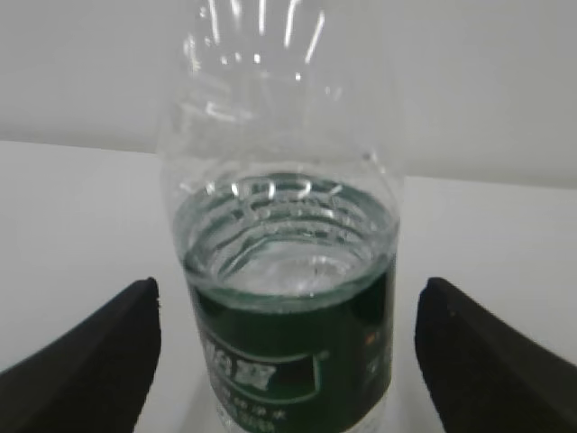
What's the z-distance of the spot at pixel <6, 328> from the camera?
0.202 meters
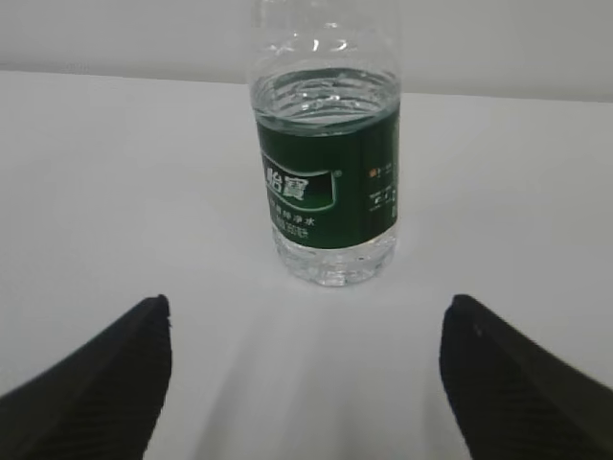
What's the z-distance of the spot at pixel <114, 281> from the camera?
0.232 meters
